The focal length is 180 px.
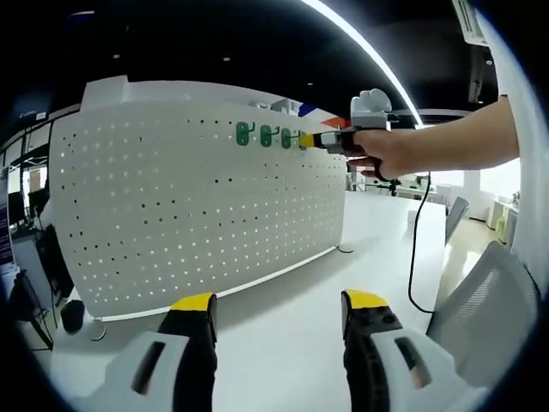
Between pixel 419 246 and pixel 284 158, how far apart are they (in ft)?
1.882

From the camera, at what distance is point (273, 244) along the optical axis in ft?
1.304

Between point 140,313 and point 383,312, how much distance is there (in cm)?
38.2

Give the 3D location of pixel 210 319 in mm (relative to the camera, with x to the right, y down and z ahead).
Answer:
(-36, 59, 80)

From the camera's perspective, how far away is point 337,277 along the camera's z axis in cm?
40.1

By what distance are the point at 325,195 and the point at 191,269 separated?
1.228 ft

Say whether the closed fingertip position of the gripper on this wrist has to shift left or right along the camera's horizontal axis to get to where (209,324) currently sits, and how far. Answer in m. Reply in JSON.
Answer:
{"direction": "left", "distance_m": 0.032}

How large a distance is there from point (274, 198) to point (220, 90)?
299.2 cm

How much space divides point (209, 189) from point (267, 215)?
0.134 m

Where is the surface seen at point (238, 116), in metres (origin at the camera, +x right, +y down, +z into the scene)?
(-0.071, -0.169, 0.294)

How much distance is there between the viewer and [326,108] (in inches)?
152.71

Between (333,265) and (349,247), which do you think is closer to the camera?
(333,265)

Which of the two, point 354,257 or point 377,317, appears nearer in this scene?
point 377,317

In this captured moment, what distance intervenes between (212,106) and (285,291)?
386 millimetres

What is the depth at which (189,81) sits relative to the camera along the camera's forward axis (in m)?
2.088

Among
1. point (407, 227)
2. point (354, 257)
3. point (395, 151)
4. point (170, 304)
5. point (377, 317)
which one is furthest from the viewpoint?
point (407, 227)

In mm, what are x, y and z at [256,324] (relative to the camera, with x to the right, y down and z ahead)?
(-35, 195, 266)

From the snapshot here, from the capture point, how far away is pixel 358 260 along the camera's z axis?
47.3 centimetres

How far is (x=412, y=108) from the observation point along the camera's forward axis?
2.777 meters

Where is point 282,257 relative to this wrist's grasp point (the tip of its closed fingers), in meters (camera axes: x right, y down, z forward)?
(0.015, 0.061, 0.298)

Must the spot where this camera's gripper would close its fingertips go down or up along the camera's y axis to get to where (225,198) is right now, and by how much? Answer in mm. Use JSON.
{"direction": "up", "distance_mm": 70}

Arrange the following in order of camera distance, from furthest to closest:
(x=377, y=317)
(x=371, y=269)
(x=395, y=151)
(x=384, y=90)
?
(x=384, y=90)
(x=371, y=269)
(x=395, y=151)
(x=377, y=317)

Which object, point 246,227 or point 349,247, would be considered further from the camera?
point 349,247

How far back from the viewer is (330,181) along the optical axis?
0.488 metres

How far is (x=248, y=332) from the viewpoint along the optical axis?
24.5 centimetres

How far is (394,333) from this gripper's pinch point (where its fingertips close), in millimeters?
89

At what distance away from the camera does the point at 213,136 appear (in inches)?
10.85
